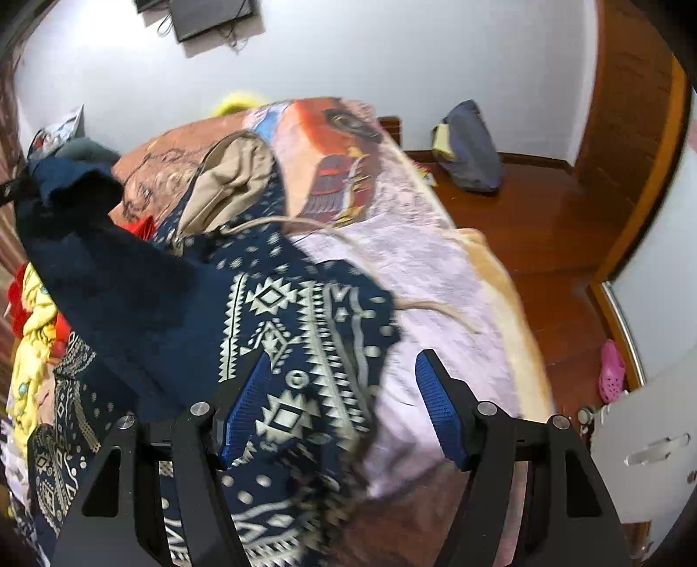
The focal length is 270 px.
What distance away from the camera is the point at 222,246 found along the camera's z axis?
26.7 centimetres

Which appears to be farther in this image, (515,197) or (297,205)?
(515,197)

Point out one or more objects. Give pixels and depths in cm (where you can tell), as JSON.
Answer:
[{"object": "bed", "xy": [437, 279], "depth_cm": 23.7}, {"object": "yellow clothing", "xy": [32, 332]}, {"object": "patterned navy garment", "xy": [296, 332]}]

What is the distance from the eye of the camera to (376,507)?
123 mm

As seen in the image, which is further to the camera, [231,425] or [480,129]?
[480,129]

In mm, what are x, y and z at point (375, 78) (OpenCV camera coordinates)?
(136, -952, 989)

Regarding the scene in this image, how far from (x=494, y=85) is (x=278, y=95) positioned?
110.7 cm

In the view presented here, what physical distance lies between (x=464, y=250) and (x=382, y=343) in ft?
0.501

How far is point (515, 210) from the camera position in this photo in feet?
3.557

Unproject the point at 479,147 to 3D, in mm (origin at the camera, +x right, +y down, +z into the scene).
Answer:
(622, -640, 1053)

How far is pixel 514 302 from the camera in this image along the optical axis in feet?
0.821

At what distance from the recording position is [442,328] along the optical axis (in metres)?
0.202

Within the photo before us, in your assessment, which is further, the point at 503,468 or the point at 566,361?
the point at 566,361

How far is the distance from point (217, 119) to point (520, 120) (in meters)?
1.540

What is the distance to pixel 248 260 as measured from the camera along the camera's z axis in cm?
25.0

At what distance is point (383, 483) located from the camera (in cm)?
13.3

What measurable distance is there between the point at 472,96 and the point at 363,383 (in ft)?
4.900

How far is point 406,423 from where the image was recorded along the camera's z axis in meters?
0.156
